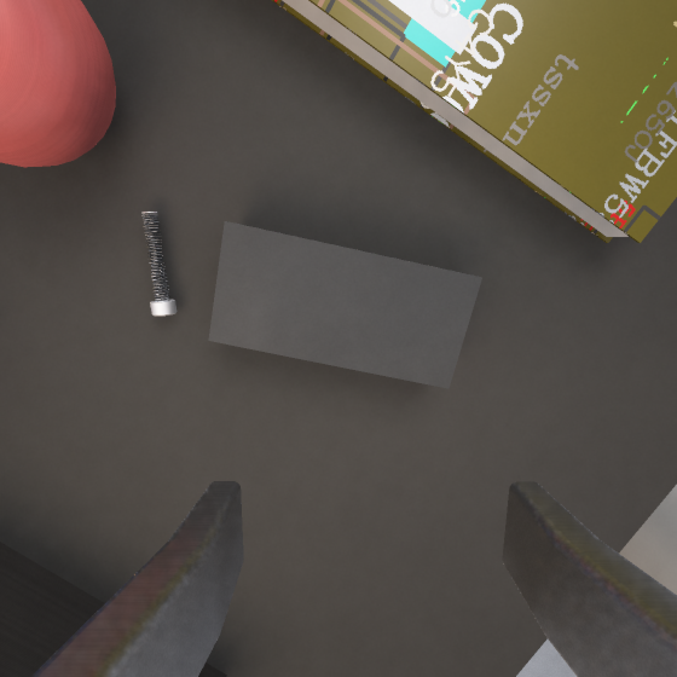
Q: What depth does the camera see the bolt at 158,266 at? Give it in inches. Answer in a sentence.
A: Relative to the camera, the bolt at 158,266 sits at a depth of 5.7 inches.
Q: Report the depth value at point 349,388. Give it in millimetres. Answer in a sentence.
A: The z-distance from the camera to point 349,388 is 165 millimetres.
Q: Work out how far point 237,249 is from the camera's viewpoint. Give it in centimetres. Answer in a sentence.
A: The estimated depth of point 237,249 from the camera is 13.0 centimetres.
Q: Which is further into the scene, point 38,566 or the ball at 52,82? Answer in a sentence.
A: Out of point 38,566 and the ball at 52,82, the one further from the camera is point 38,566.
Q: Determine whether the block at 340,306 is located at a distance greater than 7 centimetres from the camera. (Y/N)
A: Y
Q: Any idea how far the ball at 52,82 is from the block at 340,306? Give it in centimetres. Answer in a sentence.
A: The actual distance between the ball at 52,82 and the block at 340,306 is close to 10.0 centimetres.
